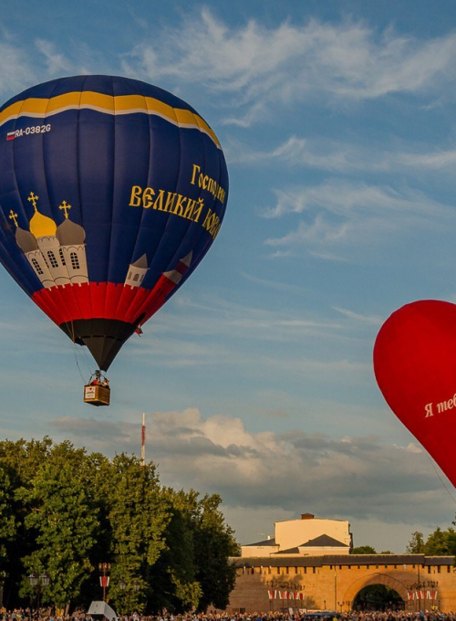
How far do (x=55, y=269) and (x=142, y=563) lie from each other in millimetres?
22842

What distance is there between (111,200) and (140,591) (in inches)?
980

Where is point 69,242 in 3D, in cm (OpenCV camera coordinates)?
(-674, -289, 4181)

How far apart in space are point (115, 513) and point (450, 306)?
27223 mm

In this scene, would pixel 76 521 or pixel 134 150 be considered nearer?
pixel 134 150

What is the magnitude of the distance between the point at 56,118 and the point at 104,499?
25641mm

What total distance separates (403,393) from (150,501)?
2504 cm

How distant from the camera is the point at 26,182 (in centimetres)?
4153

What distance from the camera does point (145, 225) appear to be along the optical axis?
139ft

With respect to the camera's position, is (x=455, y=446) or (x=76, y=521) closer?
(x=455, y=446)

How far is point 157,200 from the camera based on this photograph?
139 feet

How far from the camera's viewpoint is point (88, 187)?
41469 mm

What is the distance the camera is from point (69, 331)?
43.0 m

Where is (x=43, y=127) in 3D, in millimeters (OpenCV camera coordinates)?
(-7909, -7831, 42062)

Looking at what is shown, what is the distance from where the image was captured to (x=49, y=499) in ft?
178

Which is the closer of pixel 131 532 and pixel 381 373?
pixel 381 373

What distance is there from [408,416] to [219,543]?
4499 cm

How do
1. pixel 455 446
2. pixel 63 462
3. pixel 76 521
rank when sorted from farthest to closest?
pixel 63 462 → pixel 76 521 → pixel 455 446

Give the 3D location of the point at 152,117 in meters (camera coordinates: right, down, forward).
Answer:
(-3.29, -8.45, 43.00)

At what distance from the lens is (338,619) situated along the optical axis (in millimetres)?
55969

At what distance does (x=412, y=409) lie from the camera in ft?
121

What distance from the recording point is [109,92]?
43.1 metres

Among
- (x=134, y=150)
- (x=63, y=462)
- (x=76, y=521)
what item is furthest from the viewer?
(x=63, y=462)
